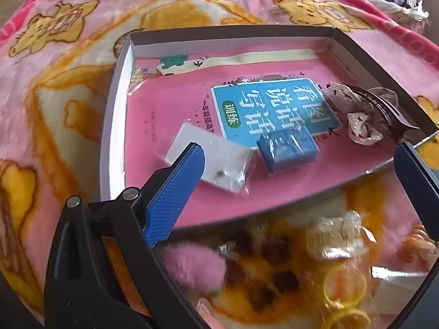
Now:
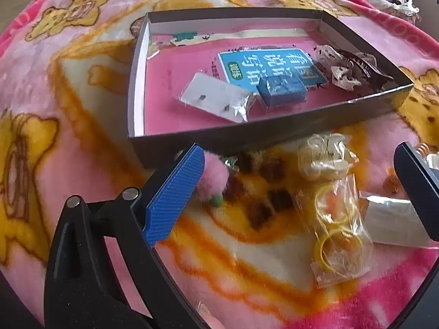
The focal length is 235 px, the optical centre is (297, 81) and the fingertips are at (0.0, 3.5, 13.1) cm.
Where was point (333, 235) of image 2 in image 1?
[341, 318]
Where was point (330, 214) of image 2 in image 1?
[339, 299]
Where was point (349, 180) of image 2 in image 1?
[363, 262]
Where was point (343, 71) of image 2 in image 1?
[362, 120]
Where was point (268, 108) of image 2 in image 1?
[271, 174]
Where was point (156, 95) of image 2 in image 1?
[137, 147]
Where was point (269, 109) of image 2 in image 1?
[272, 174]
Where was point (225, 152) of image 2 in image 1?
[221, 234]
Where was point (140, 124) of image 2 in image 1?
[118, 187]
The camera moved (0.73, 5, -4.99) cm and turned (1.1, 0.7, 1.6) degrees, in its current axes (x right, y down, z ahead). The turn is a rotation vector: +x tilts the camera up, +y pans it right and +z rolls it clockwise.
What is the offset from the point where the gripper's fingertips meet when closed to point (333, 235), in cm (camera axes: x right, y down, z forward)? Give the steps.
Same point in image 1: (341, 318)
Lens distortion: too large to triangulate
Depth by eye ≈ 14.1 cm
Right of the camera ≈ 2.6 cm
Down from the camera ≈ 11.1 cm
From the fingertips = (right, down, depth) − fingertips = (2.6, 11.1, 14.1) − (0.0, 3.5, 13.1) = (2.6, 7.6, 1.0) cm
Between the fingers? no
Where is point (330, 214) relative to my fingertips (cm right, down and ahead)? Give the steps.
Same point in image 1: (339, 299)
Lens distortion: too large to triangulate
Depth by eye ≈ 15.3 cm
Right of the camera ≈ 2.5 cm
Down from the camera ≈ 9.9 cm
From the fingertips = (right, down, depth) − fingertips = (2.5, 9.9, 15.3) − (0.0, 3.5, 13.1) = (2.5, 6.4, 2.2) cm
Between the fingers? no
